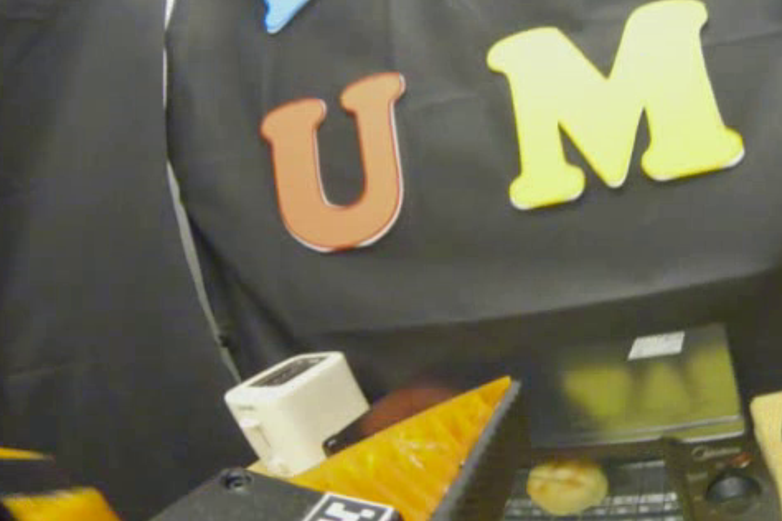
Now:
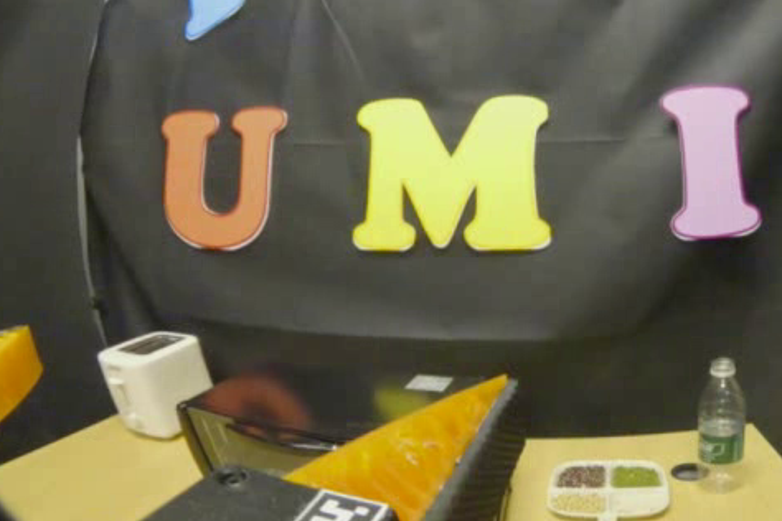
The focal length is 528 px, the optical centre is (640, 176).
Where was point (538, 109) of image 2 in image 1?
[695, 10]
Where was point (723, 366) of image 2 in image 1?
out of view
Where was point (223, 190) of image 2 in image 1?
[345, 179]
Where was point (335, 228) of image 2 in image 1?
[487, 190]
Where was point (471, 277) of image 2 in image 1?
[659, 214]
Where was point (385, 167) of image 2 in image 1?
[532, 108]
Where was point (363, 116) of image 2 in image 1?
[494, 58]
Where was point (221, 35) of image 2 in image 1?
[307, 17]
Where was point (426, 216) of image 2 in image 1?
[593, 153]
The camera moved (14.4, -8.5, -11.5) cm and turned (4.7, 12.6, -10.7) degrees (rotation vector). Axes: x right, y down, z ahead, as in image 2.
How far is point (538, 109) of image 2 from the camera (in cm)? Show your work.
Same point in image 1: (695, 10)
Lens distortion: too large to triangulate
Depth ≈ 92.9 cm
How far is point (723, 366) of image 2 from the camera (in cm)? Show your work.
Same point in image 1: out of view, so can't triangulate
Depth ≈ 61.5 cm
